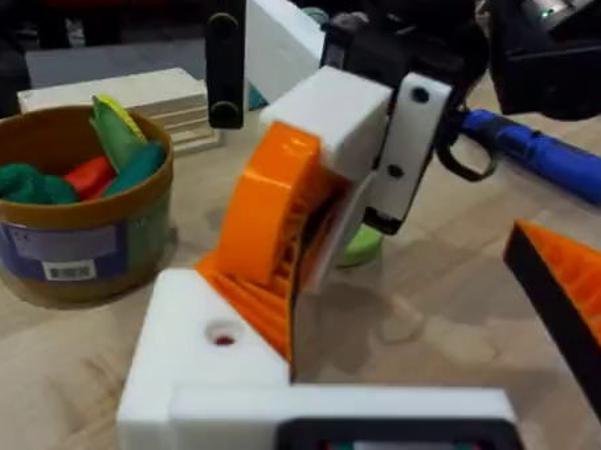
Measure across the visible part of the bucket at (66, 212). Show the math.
Actual size: about 15.6 cm
Edge pixels: (60, 108), (77, 304)
Size in the image = sqrt((77 - 60)^2 + (304 - 108)^2) = 197 px
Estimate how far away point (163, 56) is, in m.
1.467
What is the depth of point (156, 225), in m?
0.349
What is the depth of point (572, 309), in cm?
13.0
